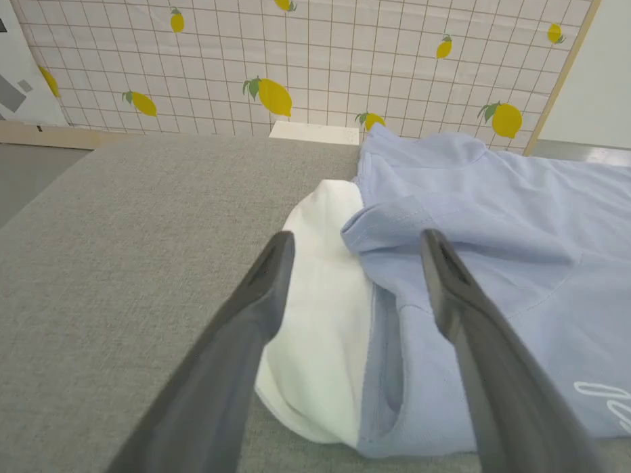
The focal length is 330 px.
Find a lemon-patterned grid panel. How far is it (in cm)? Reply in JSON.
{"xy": [318, 53], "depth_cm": 75.6}
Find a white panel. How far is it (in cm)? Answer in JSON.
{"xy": [325, 310], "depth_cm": 19.1}
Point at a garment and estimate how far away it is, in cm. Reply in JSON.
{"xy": [555, 277], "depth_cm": 22.2}
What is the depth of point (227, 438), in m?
0.06
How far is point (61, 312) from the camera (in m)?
0.19
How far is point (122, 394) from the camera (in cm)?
15.7
